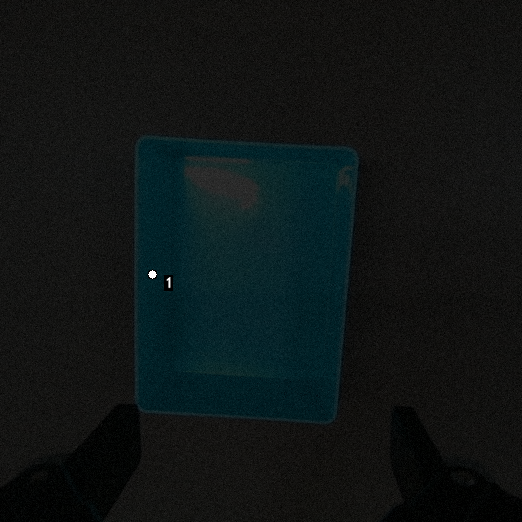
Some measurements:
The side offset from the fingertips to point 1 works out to 6 inches left.
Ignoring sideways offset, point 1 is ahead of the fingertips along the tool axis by 14 inches.
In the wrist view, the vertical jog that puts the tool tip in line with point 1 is 1 inch up.
